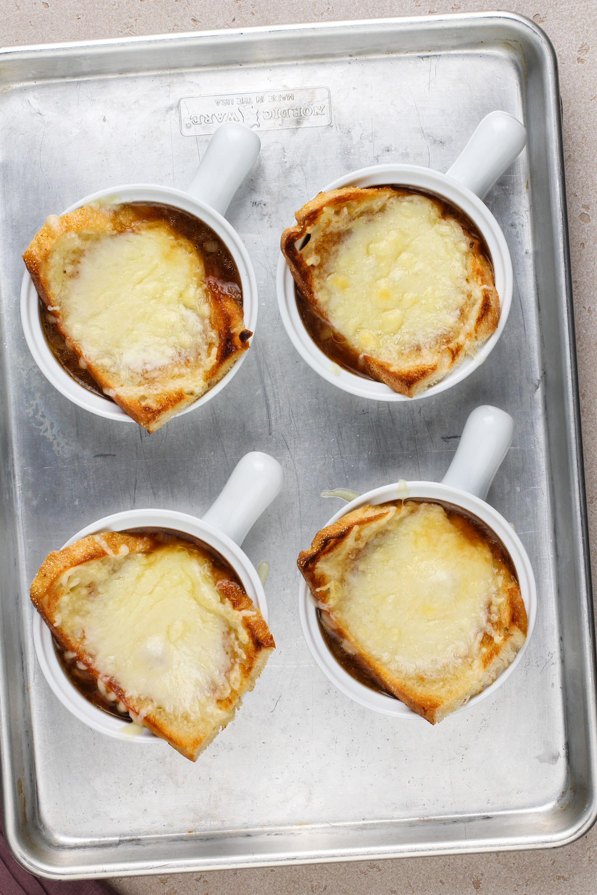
**Looking at this photo, what's the depth of the toasted bread slice at (156,630), in centimeters?**
49.7

**From this vantage point, how far off is the crock handle at (481,450), in centimeters?**
52.2

**What's the depth to the white ceramic soup crock at (457,493), in centimeters?**
50.7

**What is the distance between the camera and the bowl rim at (123,198), in centimeters?**
51.4

**What's the spatial distance between the white ceramic soup crock at (457,493) and the spot at (295,488), in centimeters?**
9.9

**What's the z-distance of the spot at (162,158) from the camera, in centimeters?**
56.5

